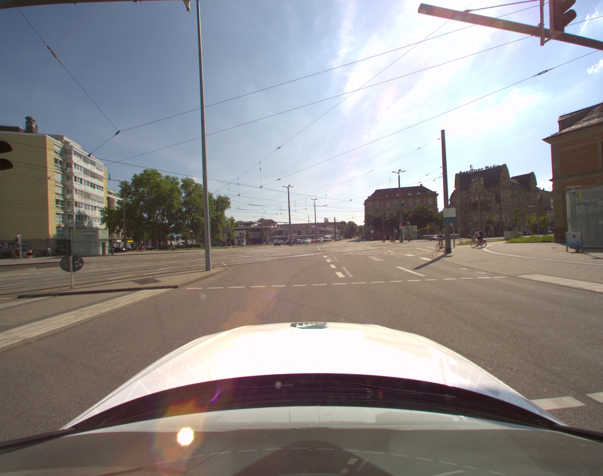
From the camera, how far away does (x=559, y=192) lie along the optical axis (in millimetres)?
23194

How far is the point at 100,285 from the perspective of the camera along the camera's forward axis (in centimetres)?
800

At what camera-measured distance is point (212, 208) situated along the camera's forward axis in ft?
211

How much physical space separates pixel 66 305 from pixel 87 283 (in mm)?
4520

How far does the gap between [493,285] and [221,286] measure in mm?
8803

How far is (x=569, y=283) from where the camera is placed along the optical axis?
7.06 m

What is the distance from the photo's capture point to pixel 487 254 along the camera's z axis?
1568 cm

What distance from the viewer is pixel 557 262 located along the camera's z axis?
1054 cm

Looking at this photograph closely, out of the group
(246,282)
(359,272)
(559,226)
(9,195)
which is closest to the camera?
(246,282)

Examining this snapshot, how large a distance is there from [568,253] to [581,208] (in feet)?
19.6

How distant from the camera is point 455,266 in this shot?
38.9 ft

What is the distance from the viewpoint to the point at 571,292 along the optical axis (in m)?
6.04

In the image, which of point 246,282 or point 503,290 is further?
point 246,282

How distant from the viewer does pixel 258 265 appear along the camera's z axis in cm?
1377

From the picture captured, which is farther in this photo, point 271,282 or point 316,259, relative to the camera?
point 316,259

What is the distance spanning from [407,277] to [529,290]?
133 inches

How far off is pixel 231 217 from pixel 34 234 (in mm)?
43726

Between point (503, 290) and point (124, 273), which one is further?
point (124, 273)

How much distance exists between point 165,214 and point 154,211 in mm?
6626

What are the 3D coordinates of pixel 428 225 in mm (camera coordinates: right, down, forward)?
(41152, -3730, 75492)

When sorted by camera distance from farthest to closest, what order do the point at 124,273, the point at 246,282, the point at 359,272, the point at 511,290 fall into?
the point at 124,273 > the point at 359,272 > the point at 246,282 > the point at 511,290

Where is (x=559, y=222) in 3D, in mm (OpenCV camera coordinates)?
(26154, -1442, 23223)

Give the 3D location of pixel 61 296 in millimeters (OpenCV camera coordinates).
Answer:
(-7476, 1809, 6919)
